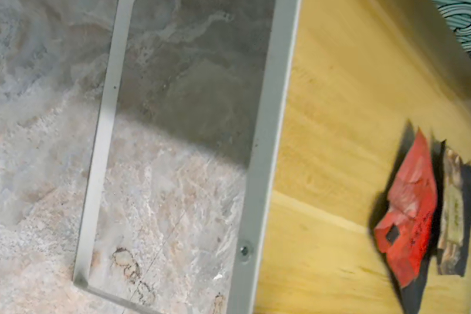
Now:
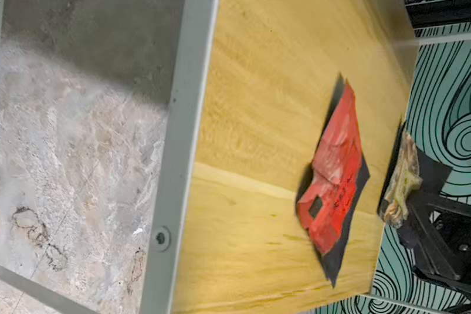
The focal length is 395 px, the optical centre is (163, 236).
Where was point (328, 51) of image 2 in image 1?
[394, 108]
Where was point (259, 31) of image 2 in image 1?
[323, 91]
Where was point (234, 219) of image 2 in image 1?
[306, 242]
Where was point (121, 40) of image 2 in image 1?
[206, 110]
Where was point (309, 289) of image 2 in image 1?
out of view
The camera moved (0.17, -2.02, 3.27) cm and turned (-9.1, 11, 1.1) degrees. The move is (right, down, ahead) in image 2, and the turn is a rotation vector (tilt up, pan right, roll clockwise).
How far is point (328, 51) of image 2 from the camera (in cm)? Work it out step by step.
In image 1: (394, 108)
Lens distortion: small, but non-square pixels can throw off triangulation
Estimated depth ≈ 18.3 cm
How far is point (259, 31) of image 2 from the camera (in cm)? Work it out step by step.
In image 1: (323, 91)
Lens distortion: small, but non-square pixels can throw off triangulation
Estimated depth ≈ 13.5 cm
